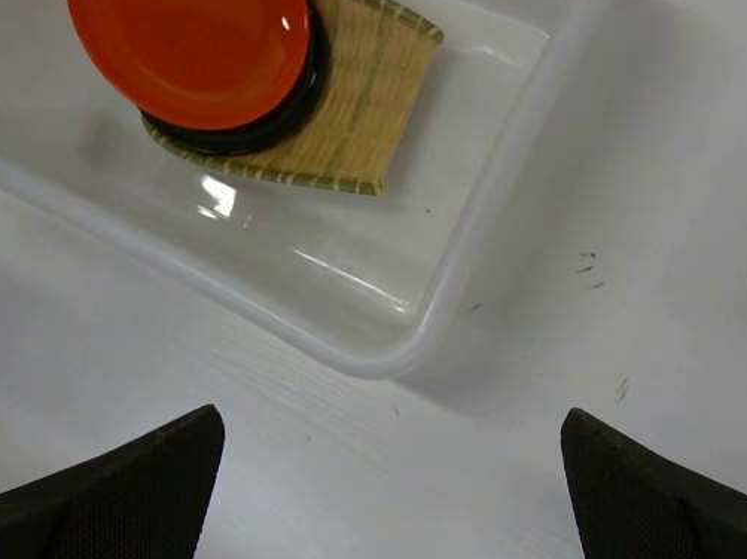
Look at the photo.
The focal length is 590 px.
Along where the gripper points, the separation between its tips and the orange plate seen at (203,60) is 32 centimeters.
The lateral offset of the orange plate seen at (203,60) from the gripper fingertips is 14 centimeters to the left.
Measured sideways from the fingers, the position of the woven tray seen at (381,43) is 2 centimeters to the left.
